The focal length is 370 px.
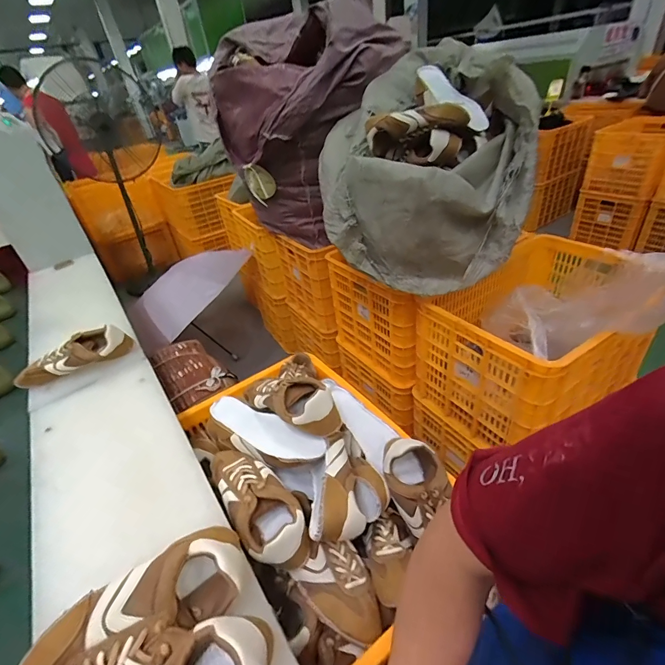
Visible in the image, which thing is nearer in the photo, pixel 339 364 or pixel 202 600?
pixel 202 600

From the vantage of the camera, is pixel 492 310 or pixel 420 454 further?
pixel 492 310

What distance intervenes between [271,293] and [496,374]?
1255mm

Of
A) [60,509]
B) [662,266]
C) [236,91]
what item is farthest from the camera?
[236,91]

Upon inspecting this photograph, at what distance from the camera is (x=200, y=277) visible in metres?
1.573

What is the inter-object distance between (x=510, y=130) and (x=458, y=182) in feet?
0.791

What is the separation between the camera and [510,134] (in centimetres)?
88.4

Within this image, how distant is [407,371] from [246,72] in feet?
3.523

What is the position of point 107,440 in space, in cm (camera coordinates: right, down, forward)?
(-37.8, 18.1, 61.9)

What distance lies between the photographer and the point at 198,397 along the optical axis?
0.946 m

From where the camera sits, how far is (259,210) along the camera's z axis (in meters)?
1.500

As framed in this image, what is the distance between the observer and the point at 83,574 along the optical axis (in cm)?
47.5

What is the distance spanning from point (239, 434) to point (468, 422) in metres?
0.676

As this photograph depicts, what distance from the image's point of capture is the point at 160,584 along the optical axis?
396 mm

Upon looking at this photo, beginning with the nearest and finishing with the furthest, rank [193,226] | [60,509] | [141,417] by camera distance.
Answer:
[60,509] → [141,417] → [193,226]

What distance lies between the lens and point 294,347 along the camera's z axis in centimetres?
201.2

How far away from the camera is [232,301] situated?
2250 mm

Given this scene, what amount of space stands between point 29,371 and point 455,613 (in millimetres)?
950

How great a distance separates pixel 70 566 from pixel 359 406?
0.501 meters

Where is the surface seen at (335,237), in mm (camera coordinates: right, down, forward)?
(7, -251, 972)

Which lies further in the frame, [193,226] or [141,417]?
[193,226]

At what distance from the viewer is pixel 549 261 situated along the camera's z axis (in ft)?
4.171

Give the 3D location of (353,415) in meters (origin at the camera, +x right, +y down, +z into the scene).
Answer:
(0.043, 0.166, 0.739)
